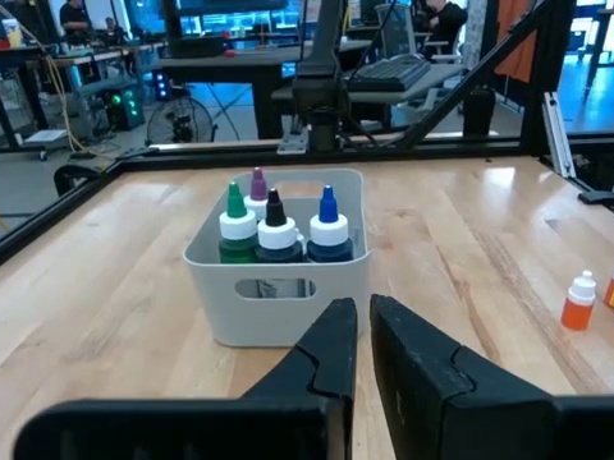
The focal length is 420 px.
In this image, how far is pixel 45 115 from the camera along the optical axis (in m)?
4.337

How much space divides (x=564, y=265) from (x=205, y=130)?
3.329 metres

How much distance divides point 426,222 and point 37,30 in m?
4.571

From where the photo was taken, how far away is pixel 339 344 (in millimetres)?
76

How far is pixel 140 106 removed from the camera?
4.578 meters

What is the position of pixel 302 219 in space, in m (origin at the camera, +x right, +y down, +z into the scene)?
(-0.005, -0.012, 0.466)

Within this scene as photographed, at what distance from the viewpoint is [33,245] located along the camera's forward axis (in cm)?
52.1

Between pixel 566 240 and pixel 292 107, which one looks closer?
pixel 566 240

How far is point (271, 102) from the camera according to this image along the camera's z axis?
111.8 cm

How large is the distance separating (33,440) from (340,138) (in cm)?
73.7

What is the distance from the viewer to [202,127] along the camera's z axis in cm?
342.7

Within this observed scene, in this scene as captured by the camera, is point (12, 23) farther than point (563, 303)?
Yes

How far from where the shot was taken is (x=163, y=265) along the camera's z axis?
45.7 cm

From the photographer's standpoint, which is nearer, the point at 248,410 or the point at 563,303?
the point at 248,410

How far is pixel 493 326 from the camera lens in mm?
330

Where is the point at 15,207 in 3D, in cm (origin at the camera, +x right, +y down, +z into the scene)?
(-203.0, -15.6, 293.1)

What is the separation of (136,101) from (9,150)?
1.285 metres
